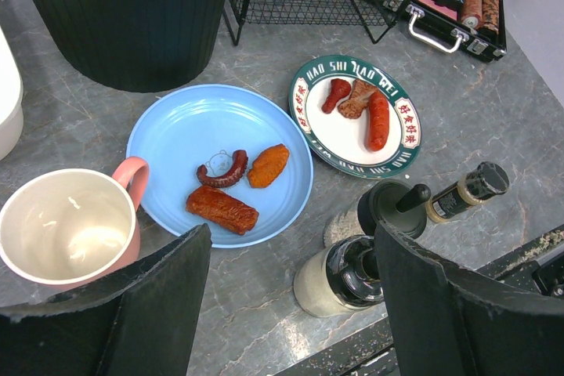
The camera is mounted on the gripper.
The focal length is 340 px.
From the camera's perspective, if the gripper moves sideways to knock the mug at (66, 229) aside, is the gripper side farthest from the mug at (66, 229) its left or right? -> right
Which direction, right or left, do you sweep the mug at (66, 229) to get it farther from the gripper, as the camera sees it? -> left
